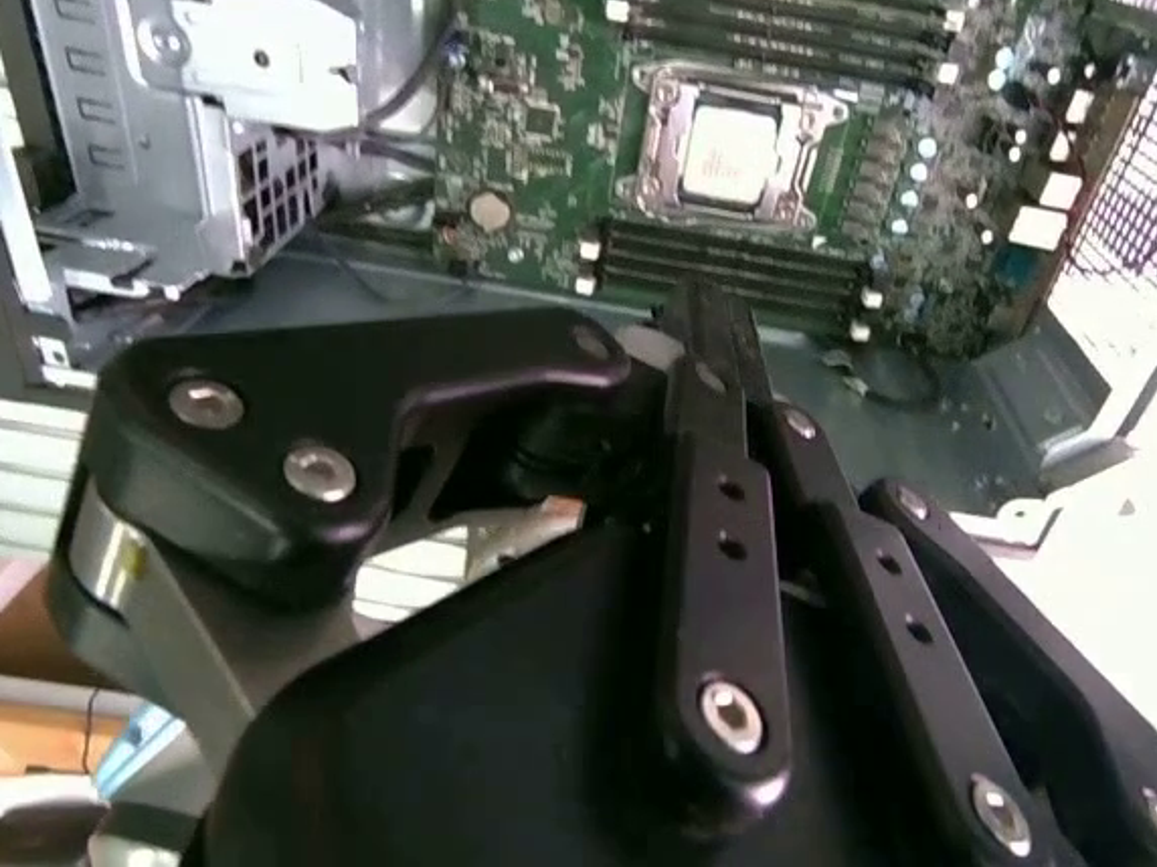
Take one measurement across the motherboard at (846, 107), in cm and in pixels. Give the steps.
True size ≈ 29.3 cm
Endpoints: (445, 59), (1069, 135)
Size in the image = √((1069 - 445)² + (135 - 59)²) = 629 px
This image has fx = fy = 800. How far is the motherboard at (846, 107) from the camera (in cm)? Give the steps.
Distance from the camera = focal length × true size / size in the image = 800 × 29.3 / 629 = 37.3 cm
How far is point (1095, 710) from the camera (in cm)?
8.8
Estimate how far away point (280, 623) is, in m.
0.072
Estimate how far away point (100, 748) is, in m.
0.940
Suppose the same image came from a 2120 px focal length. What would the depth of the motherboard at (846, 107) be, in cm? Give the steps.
Distance from the camera = focal length × true size / size in the image = 2120 × 29.3 / 629 = 98.8 cm
